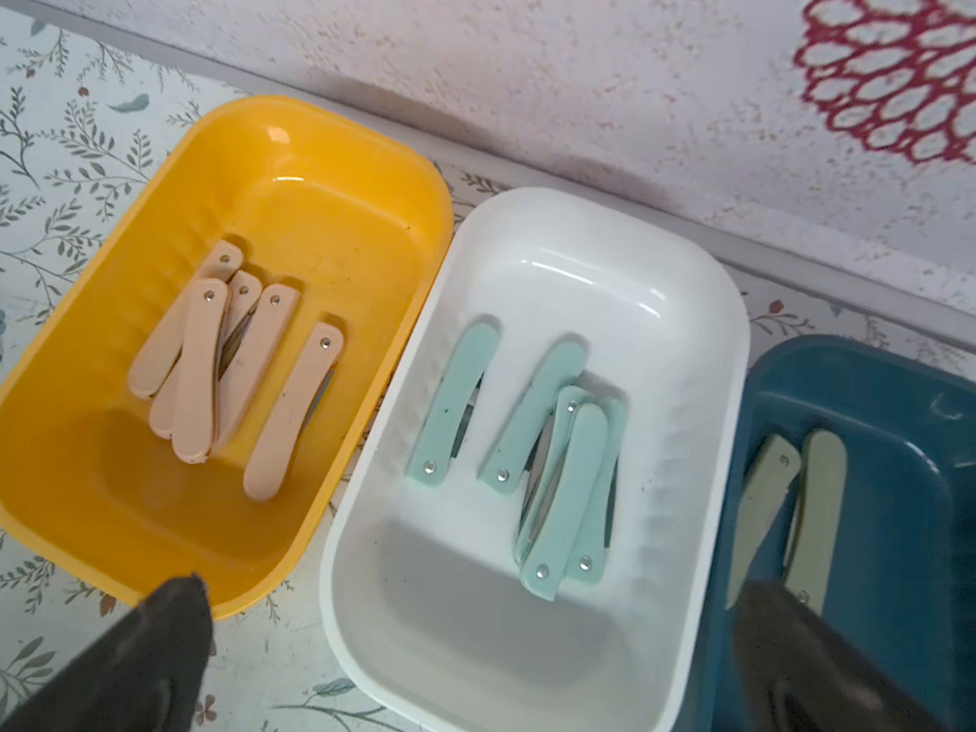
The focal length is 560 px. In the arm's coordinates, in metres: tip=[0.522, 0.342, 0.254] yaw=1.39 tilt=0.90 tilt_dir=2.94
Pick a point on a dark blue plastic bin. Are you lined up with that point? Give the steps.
Dark blue plastic bin: at (954, 595)
Spot straight below the gripper: (462, 589)
Gap right in the image: about 0.271 m
Gap up in the image: about -0.002 m
Image right, in the arm's axes = (cos(yaw), sin(yaw)) = (cos(1.39), sin(1.39)) = (0.180, 0.984)
Image up, in the arm's axes = (-sin(yaw), cos(yaw)) = (-0.984, 0.180)
Move = gap right * image right + gap up * image up = 0.271 * (0.180, 0.984) + (-0.002) * (-0.984, 0.180) = (0.051, 0.266) m
Goal = tip + move = (0.522, 0.342) + (0.051, 0.266) = (0.573, 0.608) m
Length of the move = sqrt(0.051^2 + 0.266^2) = 0.271 m
Lined up (within 0.02 m)? 0.271 >= 0.02, so no
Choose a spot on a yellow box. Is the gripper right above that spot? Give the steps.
Yellow box: at (333, 206)
Spot straight below the gripper: (462, 589)
Gap right in the image: about -0.091 m
Gap up in the image: about 0.217 m
Image right, in the arm's axes = (cos(yaw), sin(yaw)) = (cos(1.39), sin(1.39)) = (0.180, 0.984)
Image up, in the arm's axes = (-sin(yaw), cos(yaw)) = (-0.984, 0.180)
Move = gap right * image right + gap up * image up = -0.091 * (0.180, 0.984) + 0.217 * (-0.984, 0.180) = (-0.230, -0.050) m
Goal = tip + move = (0.522, 0.342) + (-0.230, -0.050) = (0.292, 0.292) m
Length of the move = sqrt((-0.230)^2 + (-0.050)^2) = 0.235 m
Lined up (within 0.02 m)? 0.235 >= 0.02, so no
